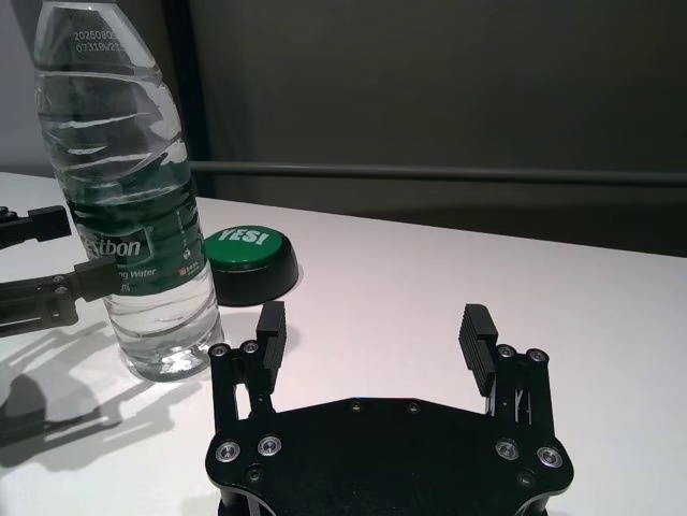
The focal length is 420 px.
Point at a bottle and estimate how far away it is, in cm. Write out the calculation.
Location: (123, 183)
Opposite edges: (67, 206), (189, 165)
Apparent size = √((189 - 67)² + (206 - 165)²) = 129 px
True size ≈ 6.2 cm
Distance = focal length · true size / apparent size = 420 · 6.2 / 129 = 20.2 cm
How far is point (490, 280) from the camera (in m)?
0.360
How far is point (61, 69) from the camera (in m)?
0.177
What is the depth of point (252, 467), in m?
0.097
